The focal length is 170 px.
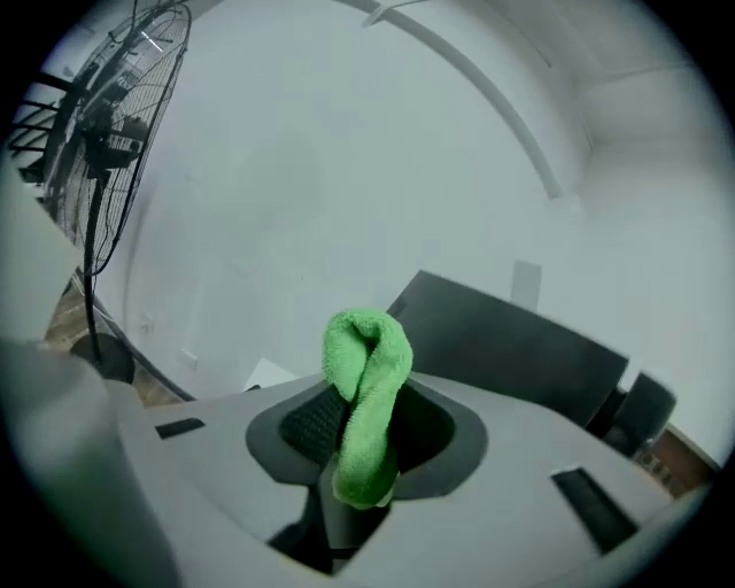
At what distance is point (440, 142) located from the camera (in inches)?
19.62

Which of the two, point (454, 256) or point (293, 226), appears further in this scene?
point (454, 256)

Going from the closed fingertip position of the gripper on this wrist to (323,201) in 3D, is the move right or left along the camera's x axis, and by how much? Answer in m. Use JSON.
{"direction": "left", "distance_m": 0.135}

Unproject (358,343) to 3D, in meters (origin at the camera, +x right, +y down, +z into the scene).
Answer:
(-0.005, 0.028, 0.088)

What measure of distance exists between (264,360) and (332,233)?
0.456 m

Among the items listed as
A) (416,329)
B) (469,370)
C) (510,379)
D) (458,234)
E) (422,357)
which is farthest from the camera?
(458,234)

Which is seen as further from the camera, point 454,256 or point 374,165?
point 454,256

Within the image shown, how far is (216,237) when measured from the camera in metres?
0.463

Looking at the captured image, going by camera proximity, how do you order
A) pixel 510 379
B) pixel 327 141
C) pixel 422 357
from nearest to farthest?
pixel 510 379 < pixel 422 357 < pixel 327 141

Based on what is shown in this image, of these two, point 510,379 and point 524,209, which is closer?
point 510,379

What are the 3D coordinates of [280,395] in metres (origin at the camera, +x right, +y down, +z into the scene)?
(-0.040, 0.048, 0.068)

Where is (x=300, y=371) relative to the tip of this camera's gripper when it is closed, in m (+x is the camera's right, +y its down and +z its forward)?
(-0.261, 0.266, 0.517)

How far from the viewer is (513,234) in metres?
0.661

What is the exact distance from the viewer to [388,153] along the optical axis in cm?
48.9

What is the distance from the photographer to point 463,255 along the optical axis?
641mm

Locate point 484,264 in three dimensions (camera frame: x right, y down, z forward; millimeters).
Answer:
(499, -110, 673)

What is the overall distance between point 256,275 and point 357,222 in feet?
1.238

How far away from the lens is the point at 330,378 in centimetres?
8.5

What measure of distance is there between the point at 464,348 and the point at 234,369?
80.8cm

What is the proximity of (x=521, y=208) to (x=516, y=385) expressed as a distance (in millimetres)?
943

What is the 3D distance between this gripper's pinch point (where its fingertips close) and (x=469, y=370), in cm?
10.4

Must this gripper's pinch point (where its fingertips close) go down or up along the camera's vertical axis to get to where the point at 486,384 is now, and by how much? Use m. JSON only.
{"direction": "down", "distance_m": 0.023}

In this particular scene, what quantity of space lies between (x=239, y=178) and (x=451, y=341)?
2.301ft

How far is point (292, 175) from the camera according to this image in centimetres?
46.2

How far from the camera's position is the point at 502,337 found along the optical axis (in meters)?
0.129

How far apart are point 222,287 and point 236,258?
4.68 inches

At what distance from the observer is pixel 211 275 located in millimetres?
490
